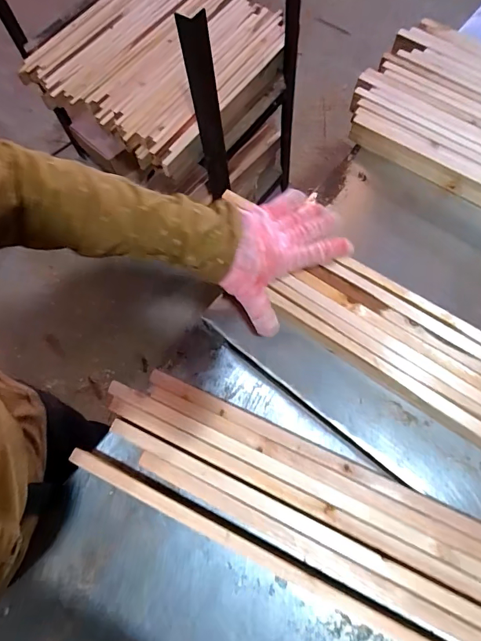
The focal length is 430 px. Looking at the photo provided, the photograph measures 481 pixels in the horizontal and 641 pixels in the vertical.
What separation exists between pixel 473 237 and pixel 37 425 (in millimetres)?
605

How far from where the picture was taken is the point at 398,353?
19.60 inches

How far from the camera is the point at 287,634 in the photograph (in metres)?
0.455

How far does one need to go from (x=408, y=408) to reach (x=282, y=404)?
0.484 ft

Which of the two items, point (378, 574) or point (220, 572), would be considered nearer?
point (378, 574)

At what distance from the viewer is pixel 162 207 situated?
41.4 cm

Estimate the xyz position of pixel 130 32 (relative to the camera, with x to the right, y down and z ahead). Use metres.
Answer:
(-0.318, -0.837, 1.166)

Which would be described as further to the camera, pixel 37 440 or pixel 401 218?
pixel 401 218

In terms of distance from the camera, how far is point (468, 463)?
1.603ft

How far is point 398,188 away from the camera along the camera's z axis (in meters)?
0.619

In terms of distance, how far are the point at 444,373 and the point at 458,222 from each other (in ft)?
0.788

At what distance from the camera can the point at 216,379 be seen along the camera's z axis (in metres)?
0.536

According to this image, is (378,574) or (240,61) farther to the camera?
(240,61)

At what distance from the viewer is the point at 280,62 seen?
0.986 metres

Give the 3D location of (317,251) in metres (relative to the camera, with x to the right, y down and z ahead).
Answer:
(0.083, -0.077, 0.457)

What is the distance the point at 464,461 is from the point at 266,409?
0.739 ft

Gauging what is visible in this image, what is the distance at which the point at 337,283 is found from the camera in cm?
52.7

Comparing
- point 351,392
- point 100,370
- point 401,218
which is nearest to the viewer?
point 351,392

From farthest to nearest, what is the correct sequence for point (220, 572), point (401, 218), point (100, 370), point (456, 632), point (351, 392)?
point (100, 370) → point (401, 218) → point (351, 392) → point (220, 572) → point (456, 632)

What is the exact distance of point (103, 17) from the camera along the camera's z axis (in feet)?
3.847

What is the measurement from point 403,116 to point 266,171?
0.764 meters

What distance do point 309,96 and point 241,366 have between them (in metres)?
1.452

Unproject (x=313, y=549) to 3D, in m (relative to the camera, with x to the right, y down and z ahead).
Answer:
(0.072, 0.220, 0.445)
